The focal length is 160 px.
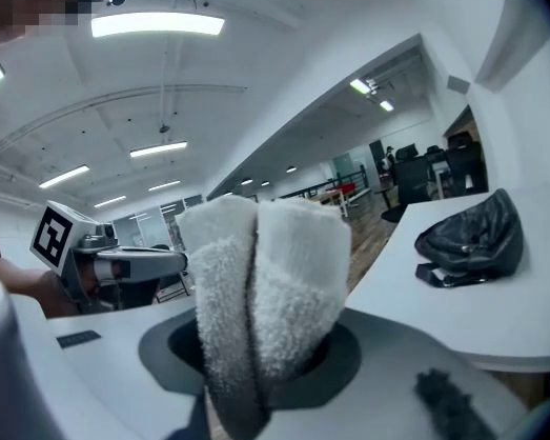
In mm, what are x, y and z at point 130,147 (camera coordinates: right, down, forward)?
(-3898, -1983, 3038)

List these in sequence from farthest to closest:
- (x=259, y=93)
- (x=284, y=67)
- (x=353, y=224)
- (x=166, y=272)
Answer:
(x=353, y=224) > (x=259, y=93) > (x=284, y=67) > (x=166, y=272)

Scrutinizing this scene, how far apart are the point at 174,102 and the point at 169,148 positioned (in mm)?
1000

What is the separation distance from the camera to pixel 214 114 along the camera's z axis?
3.352 m

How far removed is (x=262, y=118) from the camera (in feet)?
8.830

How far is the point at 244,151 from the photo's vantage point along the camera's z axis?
11.498 feet

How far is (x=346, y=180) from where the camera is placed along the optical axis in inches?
213.59

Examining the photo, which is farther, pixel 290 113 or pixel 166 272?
pixel 290 113

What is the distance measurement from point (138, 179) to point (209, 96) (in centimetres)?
448.7

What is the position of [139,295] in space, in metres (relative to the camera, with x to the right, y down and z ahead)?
(-0.174, 0.102, 0.152)

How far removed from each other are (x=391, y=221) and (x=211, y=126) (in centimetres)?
471.2

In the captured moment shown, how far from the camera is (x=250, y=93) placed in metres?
2.630

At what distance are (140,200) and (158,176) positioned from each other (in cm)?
117.6

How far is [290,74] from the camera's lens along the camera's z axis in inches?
74.31

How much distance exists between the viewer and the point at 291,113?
2.178m

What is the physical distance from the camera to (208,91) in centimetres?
226.9

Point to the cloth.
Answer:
(301, 295)
